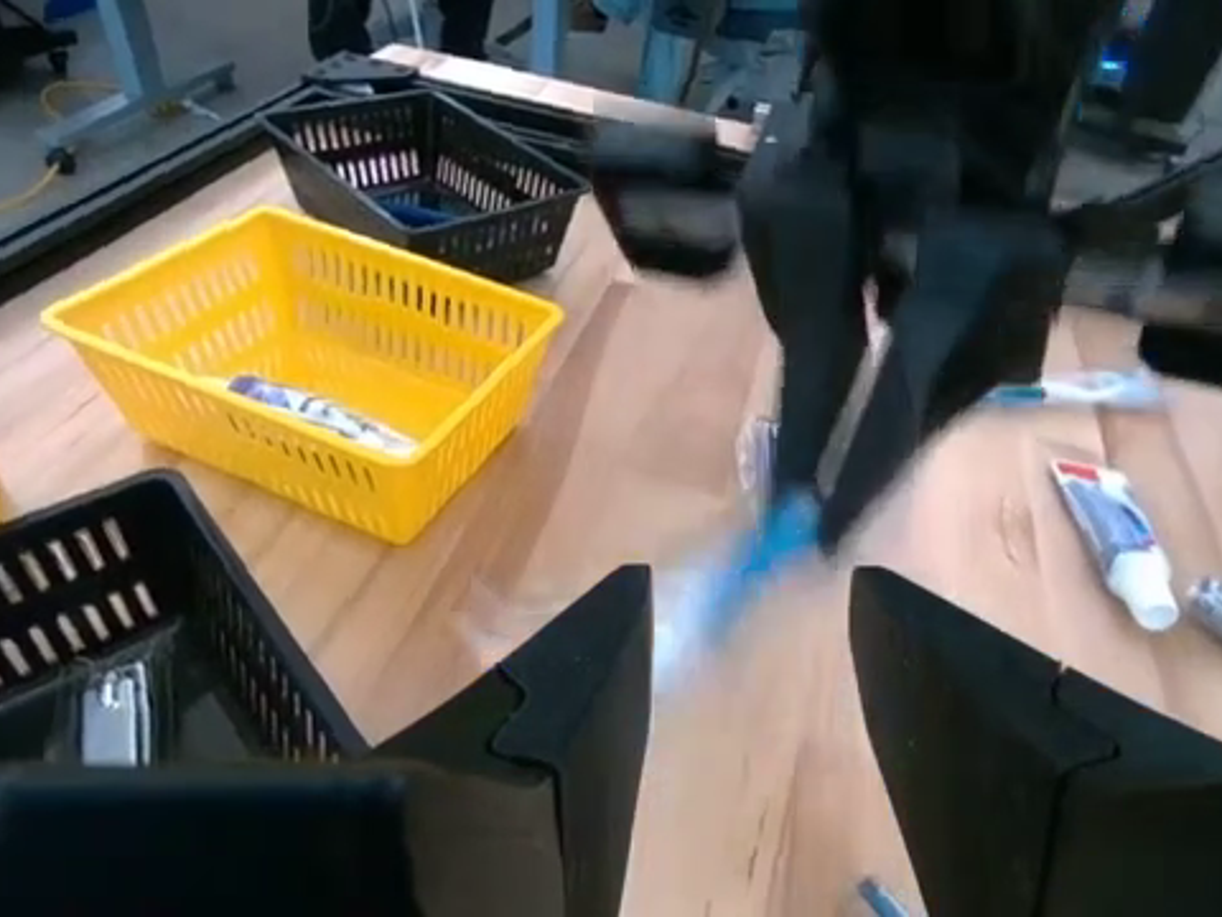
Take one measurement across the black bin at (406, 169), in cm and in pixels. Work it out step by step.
True span ≈ 17.7 cm
Opposite edges: (262, 117), (568, 221)
Span in the image = √((568 - 262)² + (221 - 117)²) = 323 px
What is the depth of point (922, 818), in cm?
8.3
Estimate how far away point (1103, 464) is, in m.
0.412
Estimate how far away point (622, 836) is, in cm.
8.5
